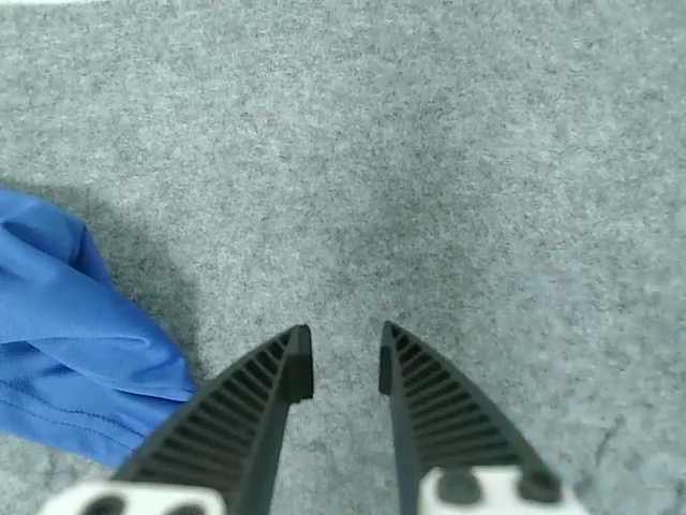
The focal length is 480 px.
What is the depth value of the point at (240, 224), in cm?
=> About 24.6 centimetres.
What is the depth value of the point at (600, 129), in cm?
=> About 26.5 centimetres.
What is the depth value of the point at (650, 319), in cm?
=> About 24.4 centimetres.
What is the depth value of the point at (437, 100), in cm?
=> About 26.5 centimetres.
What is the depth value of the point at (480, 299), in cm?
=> About 24.3 centimetres.
